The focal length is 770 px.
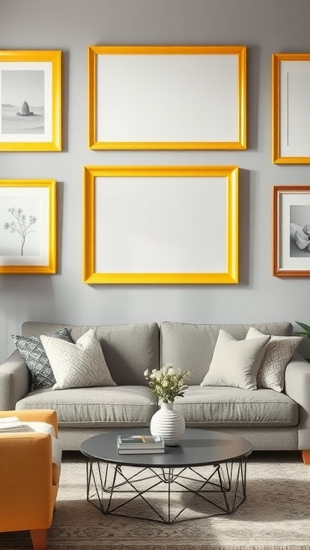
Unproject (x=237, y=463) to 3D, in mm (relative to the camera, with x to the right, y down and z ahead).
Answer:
(483, 1102, 4504)

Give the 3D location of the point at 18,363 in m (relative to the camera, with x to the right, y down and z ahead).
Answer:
(-0.83, 0.54, 4.67)

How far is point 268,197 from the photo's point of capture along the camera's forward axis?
527 centimetres

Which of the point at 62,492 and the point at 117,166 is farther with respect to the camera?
the point at 117,166

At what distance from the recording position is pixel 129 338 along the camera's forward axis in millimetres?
5027

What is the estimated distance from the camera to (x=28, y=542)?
330 centimetres

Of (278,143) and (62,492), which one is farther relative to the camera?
(278,143)

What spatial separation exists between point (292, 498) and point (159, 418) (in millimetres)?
783

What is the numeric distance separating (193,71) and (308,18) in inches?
34.6

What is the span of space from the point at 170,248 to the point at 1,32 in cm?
188

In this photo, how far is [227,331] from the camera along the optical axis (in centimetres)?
505

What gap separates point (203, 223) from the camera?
5.26 meters

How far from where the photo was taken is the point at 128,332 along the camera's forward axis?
505 centimetres

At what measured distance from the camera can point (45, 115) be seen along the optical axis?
5234mm

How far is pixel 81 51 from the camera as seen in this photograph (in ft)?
17.2

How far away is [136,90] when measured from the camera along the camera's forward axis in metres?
5.22

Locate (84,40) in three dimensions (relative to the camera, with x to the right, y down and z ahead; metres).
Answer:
(-0.48, -1.61, 5.24)

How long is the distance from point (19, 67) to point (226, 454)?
3093 millimetres

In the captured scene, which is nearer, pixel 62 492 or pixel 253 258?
pixel 62 492

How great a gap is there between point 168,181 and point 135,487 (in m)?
2.15

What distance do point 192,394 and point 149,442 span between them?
0.99 m
